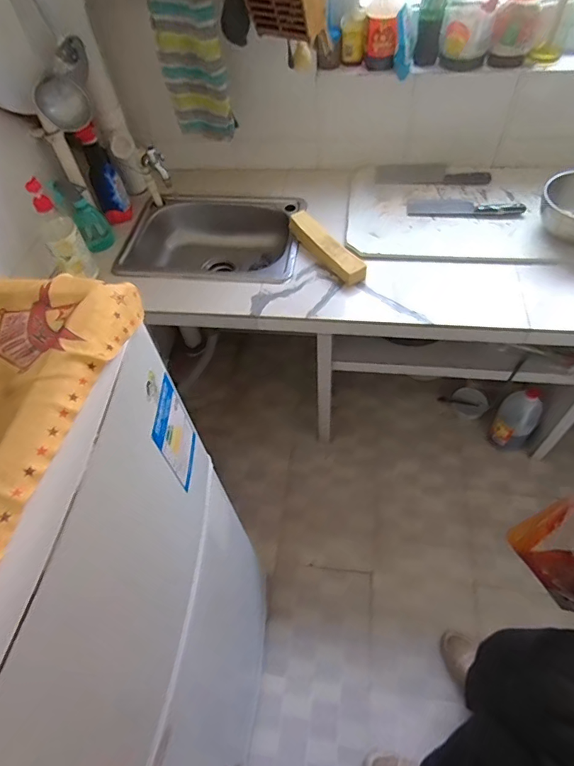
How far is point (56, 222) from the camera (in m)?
0.992
